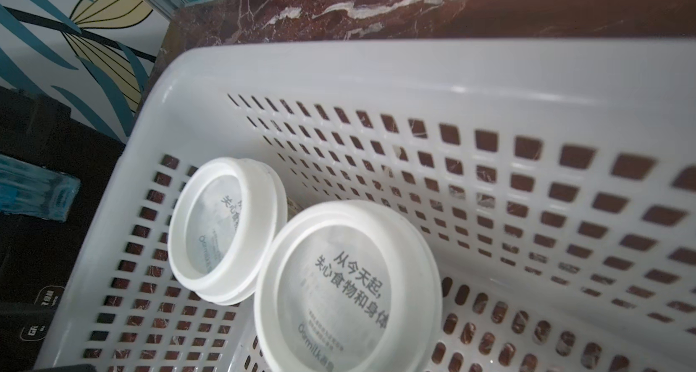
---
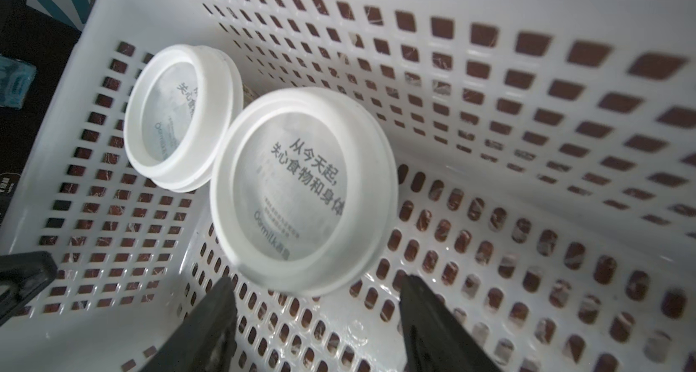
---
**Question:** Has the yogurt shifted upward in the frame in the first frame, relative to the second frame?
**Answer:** no

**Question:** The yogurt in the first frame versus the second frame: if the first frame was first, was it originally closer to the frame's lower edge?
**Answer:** yes

